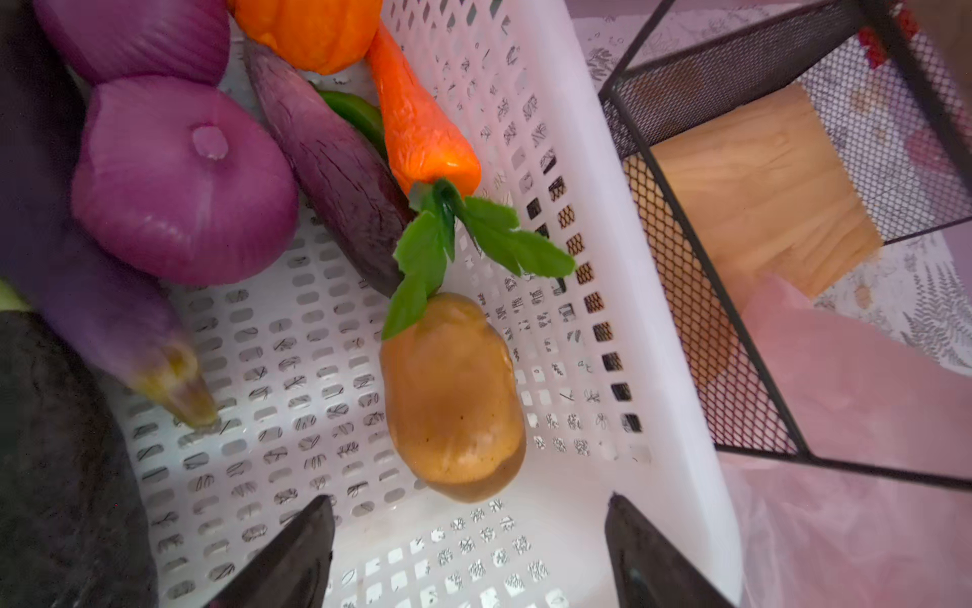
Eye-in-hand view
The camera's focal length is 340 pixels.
Q1. Suppose a haze effect is added that grows stronger toward the top of the picture; which of the orange carrot or the brown potato looks hazier? Return JSON.
A1. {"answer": "the orange carrot"}

Q2. Would the white basket near <288, 328> appear on the left or right if this photo were shown mirrored? Return JSON.
A2. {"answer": "right"}

